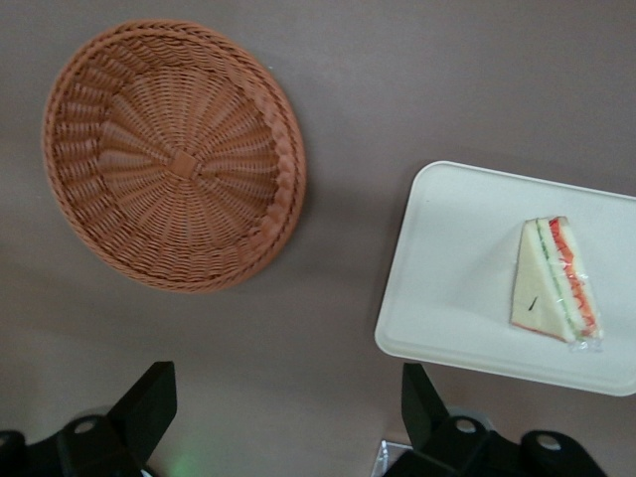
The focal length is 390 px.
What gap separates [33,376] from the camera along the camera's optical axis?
582 mm

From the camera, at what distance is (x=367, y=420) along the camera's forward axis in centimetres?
57.4

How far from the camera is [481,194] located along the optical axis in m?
0.460

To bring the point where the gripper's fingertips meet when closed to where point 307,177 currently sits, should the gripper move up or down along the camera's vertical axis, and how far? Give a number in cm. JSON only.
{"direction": "up", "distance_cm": 13.2}

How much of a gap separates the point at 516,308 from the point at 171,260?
0.442 meters

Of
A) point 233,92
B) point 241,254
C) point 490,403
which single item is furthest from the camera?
point 490,403

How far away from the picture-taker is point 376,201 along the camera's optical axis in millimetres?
471

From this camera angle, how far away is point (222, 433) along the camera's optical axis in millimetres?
597

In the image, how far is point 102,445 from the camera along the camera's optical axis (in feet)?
0.311

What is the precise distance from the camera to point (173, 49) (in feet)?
1.298

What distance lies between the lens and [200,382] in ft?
1.866

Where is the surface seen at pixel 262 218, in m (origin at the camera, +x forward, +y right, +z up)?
(0.468, -0.070, 0.031)

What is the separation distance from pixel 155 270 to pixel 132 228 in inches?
2.54

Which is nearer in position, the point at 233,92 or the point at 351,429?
the point at 233,92

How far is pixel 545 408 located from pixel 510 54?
1.566 feet

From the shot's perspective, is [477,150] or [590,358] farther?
[590,358]

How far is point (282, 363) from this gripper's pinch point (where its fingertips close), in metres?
0.408

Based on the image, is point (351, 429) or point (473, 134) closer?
point (473, 134)

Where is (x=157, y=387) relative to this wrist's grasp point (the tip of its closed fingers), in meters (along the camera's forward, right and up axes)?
(-0.032, -0.044, 0.003)

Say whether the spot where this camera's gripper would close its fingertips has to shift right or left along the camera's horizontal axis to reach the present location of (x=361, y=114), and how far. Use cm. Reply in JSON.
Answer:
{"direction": "right", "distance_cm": 5.8}

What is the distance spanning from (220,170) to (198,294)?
17.8 cm

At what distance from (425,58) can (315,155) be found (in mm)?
160

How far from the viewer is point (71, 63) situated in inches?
15.26

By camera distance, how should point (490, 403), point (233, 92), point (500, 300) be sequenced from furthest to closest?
point (490, 403), point (500, 300), point (233, 92)

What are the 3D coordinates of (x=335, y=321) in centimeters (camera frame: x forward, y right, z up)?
(52.5, 2.0, -10.6)

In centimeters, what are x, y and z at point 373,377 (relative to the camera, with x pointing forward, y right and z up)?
(55.0, 7.5, -19.1)

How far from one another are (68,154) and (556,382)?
0.687 m
